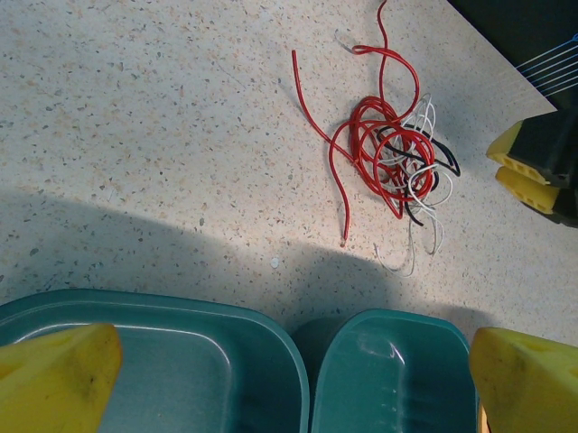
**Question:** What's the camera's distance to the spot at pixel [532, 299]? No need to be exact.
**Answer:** 49 centimeters

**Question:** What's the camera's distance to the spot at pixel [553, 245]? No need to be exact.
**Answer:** 56 centimeters

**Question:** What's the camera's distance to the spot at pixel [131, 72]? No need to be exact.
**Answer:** 23 centimeters

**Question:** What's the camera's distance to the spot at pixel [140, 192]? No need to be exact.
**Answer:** 22 centimeters

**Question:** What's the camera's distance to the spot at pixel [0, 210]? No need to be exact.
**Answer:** 18 centimeters

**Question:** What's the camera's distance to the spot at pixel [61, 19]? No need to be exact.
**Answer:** 21 centimeters

